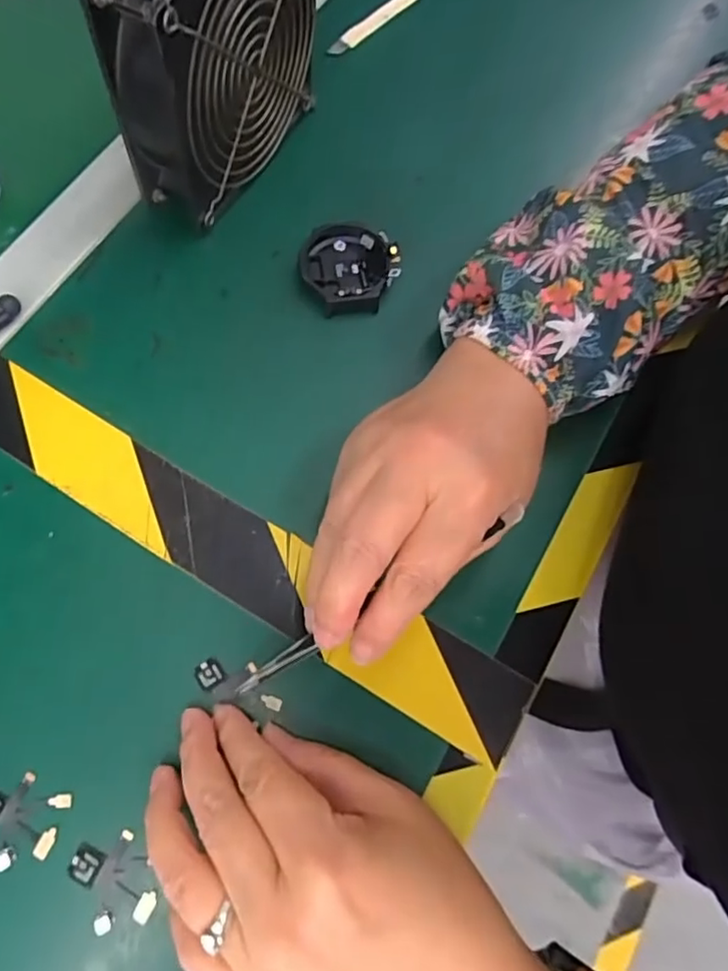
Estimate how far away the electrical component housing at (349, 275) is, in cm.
32.8
